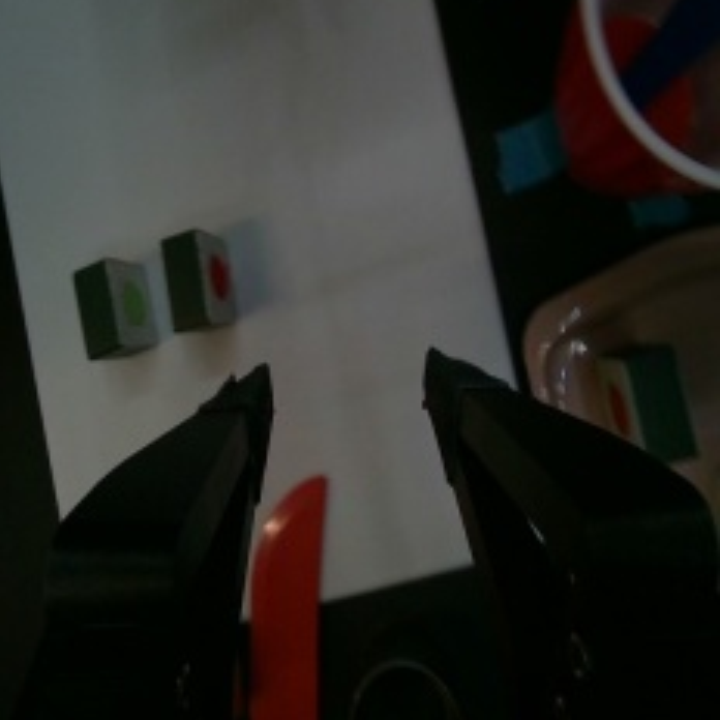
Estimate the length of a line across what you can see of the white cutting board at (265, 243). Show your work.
Real span ≈ 27.1 cm
Edges: (19, 287), (477, 206)
Apparent span = sqrt((477 - 19)^2 + (287 - 206)^2) = 465 px
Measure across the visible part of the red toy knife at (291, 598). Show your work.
Real span ≈ 3.6 cm
Edges: (254, 597), (319, 600)
Apparent span = sqrt((319 - 254)^2 + (600 - 597)^2) = 65 px
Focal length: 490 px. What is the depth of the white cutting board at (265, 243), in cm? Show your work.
Depth = focal length * real span / apparent span = 490 * 27.1 / 465 = 28.6 cm
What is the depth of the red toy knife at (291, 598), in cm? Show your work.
Depth = focal length * real span / apparent span = 490 * 3.6 / 65 = 27.1 cm
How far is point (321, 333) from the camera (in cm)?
26.1
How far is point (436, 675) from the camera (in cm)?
22.2
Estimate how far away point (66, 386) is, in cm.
28.9
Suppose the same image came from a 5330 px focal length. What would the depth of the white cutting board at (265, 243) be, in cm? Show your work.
Depth = focal length * real span / apparent span = 5330 * 27.1 / 465 = 310.6 cm
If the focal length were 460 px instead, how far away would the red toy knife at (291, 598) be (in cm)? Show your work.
Depth = focal length * real span / apparent span = 460 * 3.6 / 65 = 25.5 cm
